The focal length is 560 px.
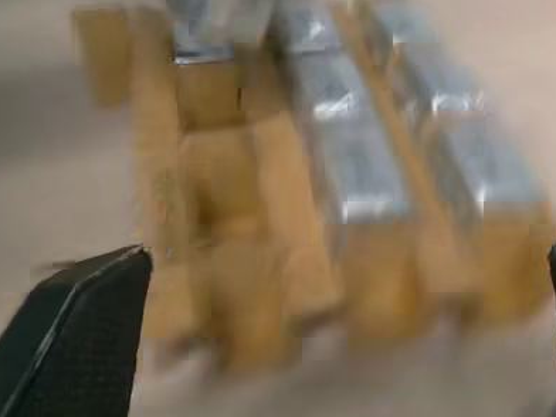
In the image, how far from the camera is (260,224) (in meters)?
0.205

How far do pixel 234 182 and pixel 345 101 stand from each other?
0.056 meters

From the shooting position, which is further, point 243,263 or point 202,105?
point 202,105

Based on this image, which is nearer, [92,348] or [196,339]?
[92,348]

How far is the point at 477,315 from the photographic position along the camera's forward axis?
0.623 ft

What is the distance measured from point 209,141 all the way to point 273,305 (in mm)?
69

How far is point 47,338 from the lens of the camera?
0.066 m

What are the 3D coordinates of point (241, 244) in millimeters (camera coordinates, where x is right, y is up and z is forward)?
(-11, -12, 179)

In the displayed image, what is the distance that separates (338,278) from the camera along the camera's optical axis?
179 mm

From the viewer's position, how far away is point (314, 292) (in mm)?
174

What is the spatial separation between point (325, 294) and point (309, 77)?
10.0 cm

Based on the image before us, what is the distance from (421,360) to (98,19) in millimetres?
203

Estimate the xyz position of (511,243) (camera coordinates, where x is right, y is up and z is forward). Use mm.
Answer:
(79, -12, 185)

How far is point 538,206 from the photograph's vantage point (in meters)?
0.188

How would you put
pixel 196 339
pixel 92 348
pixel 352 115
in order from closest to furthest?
1. pixel 92 348
2. pixel 196 339
3. pixel 352 115

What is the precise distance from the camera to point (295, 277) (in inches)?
6.97

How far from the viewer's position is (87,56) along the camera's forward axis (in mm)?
266

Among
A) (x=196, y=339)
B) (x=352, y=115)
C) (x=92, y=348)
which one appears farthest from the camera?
(x=352, y=115)

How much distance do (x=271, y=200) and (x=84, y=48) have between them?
0.431ft

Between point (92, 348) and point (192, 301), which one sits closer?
point (92, 348)

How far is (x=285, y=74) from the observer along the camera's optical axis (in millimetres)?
243

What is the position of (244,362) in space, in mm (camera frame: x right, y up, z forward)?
(-11, -50, 181)

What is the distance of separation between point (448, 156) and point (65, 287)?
0.538 feet
